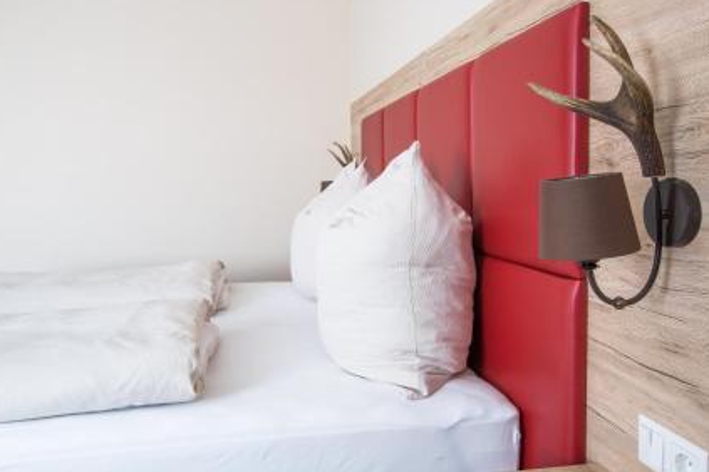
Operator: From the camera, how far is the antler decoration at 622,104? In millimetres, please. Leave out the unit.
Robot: 1008
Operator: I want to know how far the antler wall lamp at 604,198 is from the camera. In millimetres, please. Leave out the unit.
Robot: 972
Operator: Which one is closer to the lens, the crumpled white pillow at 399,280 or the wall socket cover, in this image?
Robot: wall socket cover
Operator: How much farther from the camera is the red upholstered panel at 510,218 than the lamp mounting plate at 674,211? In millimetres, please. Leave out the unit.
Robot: 383
